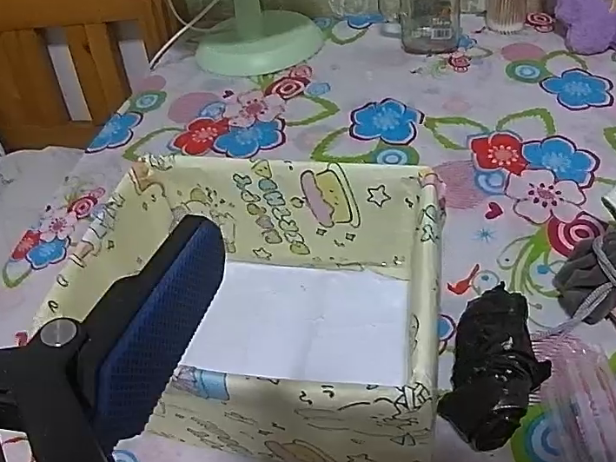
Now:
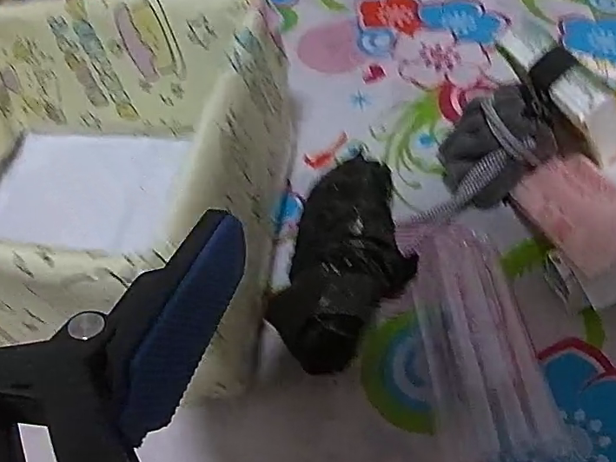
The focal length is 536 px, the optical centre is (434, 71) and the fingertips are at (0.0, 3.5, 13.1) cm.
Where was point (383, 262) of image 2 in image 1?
[529, 369]
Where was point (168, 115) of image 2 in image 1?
[338, 254]
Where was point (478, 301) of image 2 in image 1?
[597, 393]
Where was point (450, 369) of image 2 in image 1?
[578, 441]
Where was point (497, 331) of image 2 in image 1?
[611, 413]
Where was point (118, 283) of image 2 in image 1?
[392, 406]
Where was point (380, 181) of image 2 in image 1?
[522, 309]
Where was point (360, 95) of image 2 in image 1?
[484, 231]
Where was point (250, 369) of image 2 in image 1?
[431, 450]
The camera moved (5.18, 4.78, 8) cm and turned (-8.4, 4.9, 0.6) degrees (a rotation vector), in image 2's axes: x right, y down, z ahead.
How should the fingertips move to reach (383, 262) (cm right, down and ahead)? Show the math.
In image 1: (529, 369)
Lens distortion: too large to triangulate
Estimated depth ≈ 20.8 cm
Right of the camera ≈ -2.1 cm
Down from the camera ≈ 7.8 cm
Offset = (right, down, depth) - fingertips = (-2.1, 7.8, 20.8) - (0.0, 3.5, 13.1) = (-2.1, 4.3, 7.7) cm
Would the fingertips close on that exact spot? no
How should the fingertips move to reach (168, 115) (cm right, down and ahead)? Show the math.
In image 1: (338, 254)
Lens distortion: too large to triangulate
Estimated depth ≈ 26.7 cm
Right of the camera ≈ -14.5 cm
Down from the camera ≈ 2.4 cm
Offset = (right, down, depth) - fingertips = (-14.5, 2.4, 26.7) - (0.0, 3.5, 13.1) = (-14.5, -1.1, 13.6) cm
Would the fingertips close on that exact spot? no
